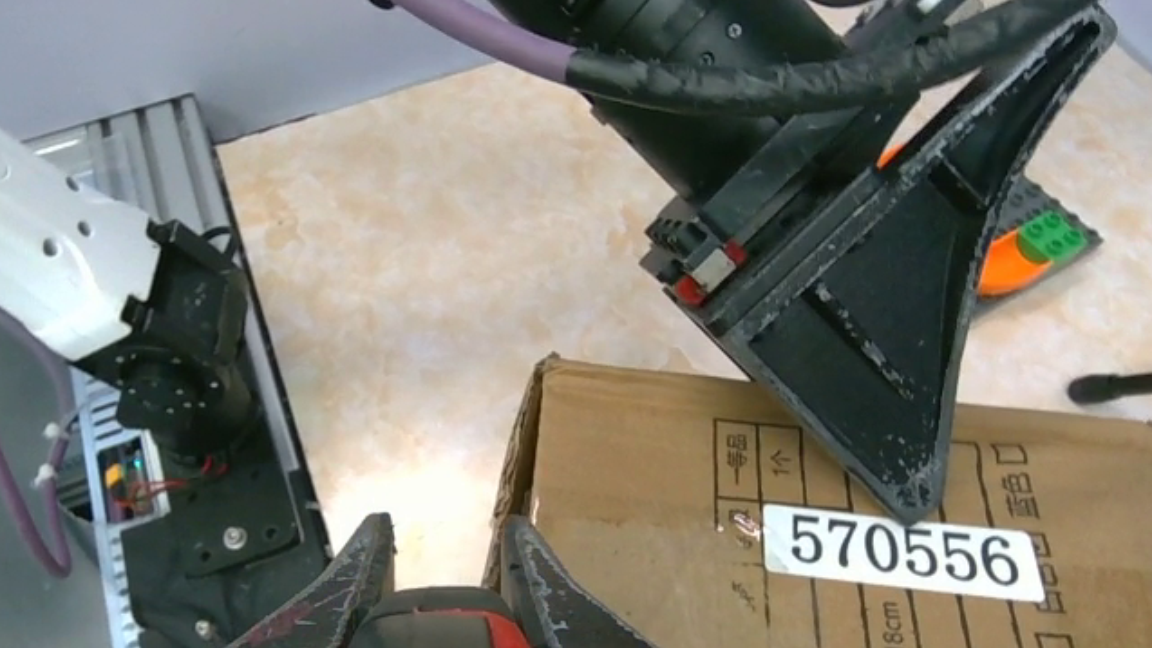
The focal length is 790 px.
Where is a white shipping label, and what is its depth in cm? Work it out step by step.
Position in the image: (823, 545)
Endpoints: (762, 538), (1039, 568)
Size in pixels = √((1039 − 762)² + (568 − 538)²) = 279 px
Actual size ≈ 7.1 cm
Depth = focal length × actual size ÷ size in pixels = 790 × 7.1 ÷ 279 = 20.1 cm
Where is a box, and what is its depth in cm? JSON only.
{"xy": [648, 451], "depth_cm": 22.1}
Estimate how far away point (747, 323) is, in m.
0.181
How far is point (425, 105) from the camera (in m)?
0.628
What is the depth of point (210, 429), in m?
0.448
